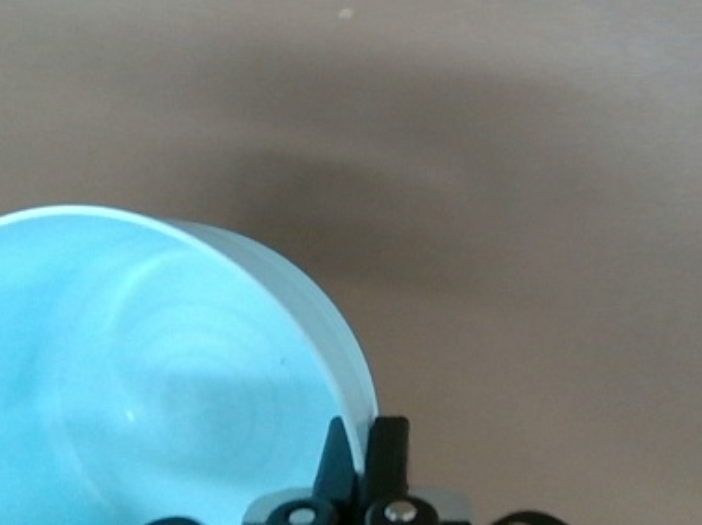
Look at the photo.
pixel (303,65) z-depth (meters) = 0.344
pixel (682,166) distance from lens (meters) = 0.306
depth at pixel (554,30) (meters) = 0.307
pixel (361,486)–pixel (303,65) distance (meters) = 0.251
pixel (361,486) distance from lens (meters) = 0.135
